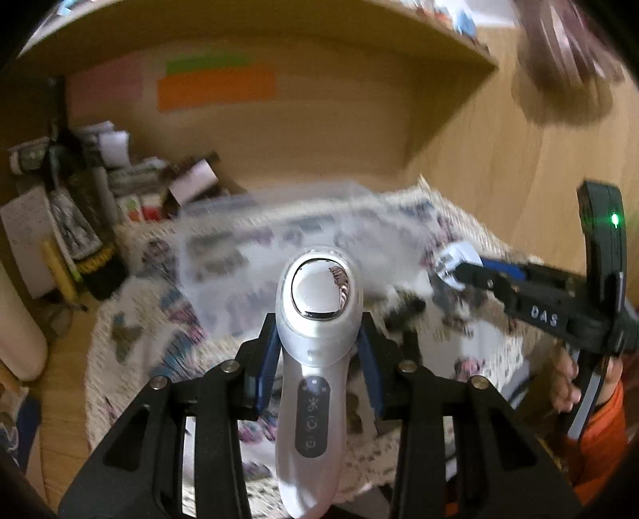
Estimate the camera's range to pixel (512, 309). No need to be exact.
12 centimeters

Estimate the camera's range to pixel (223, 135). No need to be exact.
36 centimeters

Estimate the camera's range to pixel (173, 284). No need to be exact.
26 centimeters

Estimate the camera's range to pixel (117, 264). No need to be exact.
24 centimeters

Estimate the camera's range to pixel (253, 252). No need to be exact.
33 centimeters

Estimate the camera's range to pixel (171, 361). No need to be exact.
18 centimeters

